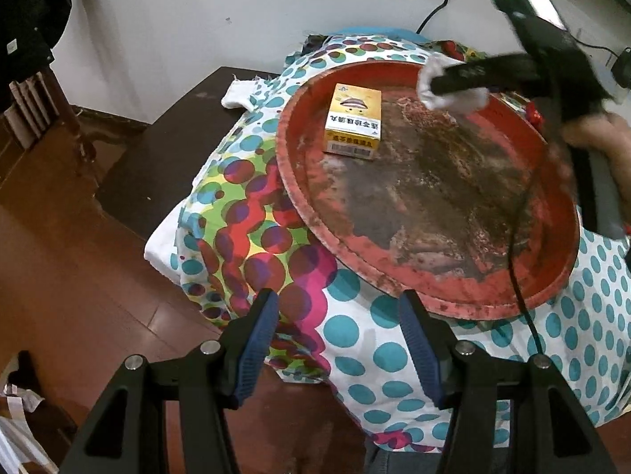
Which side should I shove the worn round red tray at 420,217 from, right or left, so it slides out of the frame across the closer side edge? left
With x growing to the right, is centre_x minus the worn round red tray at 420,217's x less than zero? yes
